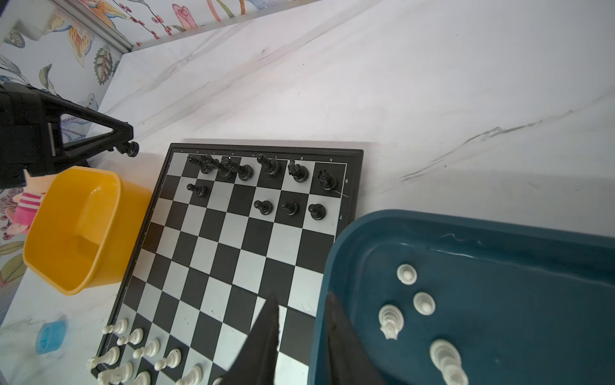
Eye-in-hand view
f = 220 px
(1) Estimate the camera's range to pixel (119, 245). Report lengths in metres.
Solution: Roughly 0.305m
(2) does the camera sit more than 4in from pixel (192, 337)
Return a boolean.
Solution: True
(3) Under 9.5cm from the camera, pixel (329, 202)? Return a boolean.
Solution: False
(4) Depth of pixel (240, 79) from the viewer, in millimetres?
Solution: Roughly 371mm
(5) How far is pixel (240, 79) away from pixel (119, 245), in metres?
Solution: Roughly 0.301m
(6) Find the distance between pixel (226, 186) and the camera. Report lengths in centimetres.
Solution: Roughly 28.6cm
